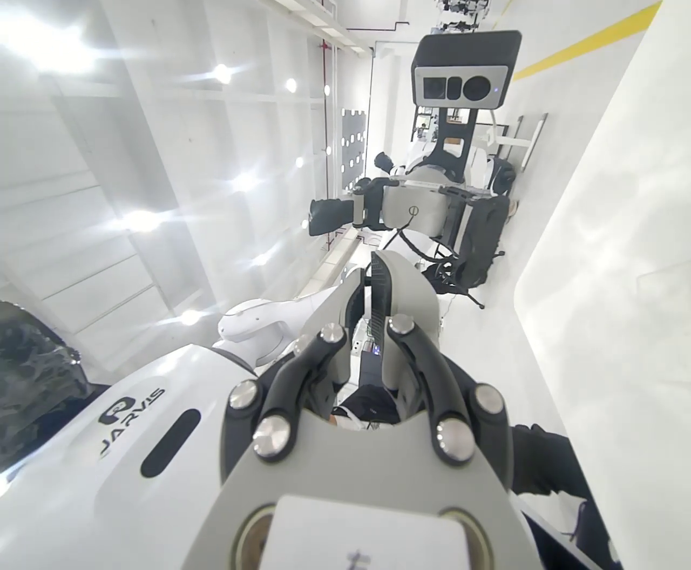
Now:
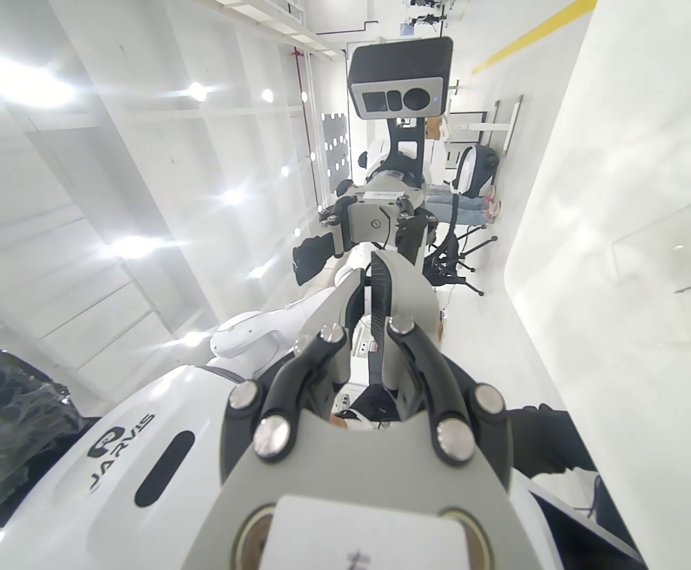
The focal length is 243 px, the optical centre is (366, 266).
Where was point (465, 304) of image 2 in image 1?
[464, 315]
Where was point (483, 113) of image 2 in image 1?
[505, 127]
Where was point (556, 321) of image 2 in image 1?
[566, 344]
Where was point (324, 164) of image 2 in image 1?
[339, 159]
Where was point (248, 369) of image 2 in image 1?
[253, 355]
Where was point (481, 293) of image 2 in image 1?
[482, 307]
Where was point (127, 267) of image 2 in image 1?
[134, 239]
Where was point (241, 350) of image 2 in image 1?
[247, 335]
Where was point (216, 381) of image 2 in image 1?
[223, 364]
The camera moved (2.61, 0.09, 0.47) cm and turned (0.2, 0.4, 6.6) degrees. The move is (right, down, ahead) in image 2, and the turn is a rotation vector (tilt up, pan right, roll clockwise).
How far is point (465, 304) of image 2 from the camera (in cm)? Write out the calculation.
Match in image 1: (464, 315)
Lens distortion: small
Corrected for the turn = (464, 315) rotated by (-0.2, -0.4, -6.6) degrees = (467, 304)
Disparity in x = 467 - 465 = 2 px, too small to triangulate
Depth by eye ~ 346.2 cm
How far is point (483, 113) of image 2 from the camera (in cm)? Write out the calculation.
Match in image 1: (505, 127)
Lens distortion: small
Corrected for the turn = (505, 127) rotated by (-0.2, -0.4, -6.6) degrees = (486, 114)
Disparity in x = 486 - 483 = 3 px, too small to triangulate
Depth by eye ~ 294.7 cm
